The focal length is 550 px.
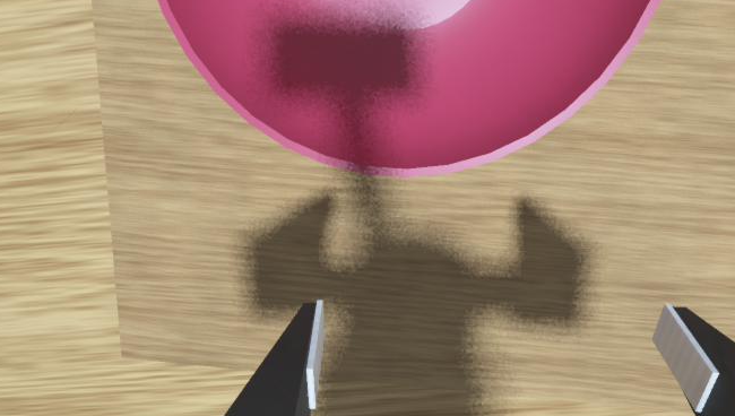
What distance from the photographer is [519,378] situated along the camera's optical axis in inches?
10.40

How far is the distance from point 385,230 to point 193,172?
91 mm

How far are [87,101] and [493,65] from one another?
17.8 cm

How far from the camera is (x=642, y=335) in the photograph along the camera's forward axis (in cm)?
25.2

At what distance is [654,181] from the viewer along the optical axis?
0.234 m

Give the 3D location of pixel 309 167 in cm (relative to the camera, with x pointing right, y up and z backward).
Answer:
(-2.6, 1.8, -24.8)

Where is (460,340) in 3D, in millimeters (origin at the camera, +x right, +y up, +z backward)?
(45, -64, -262)

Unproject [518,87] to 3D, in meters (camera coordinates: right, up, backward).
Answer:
(0.057, 0.045, -0.207)

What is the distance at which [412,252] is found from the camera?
25.3cm

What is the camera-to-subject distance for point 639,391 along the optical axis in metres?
0.260

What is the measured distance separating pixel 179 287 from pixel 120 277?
29 millimetres

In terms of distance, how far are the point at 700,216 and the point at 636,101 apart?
0.195 ft

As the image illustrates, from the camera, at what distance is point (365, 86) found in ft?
0.734

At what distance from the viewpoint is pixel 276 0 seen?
22.0 centimetres

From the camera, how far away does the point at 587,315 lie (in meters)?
0.253

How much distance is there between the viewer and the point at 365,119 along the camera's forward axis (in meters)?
0.216
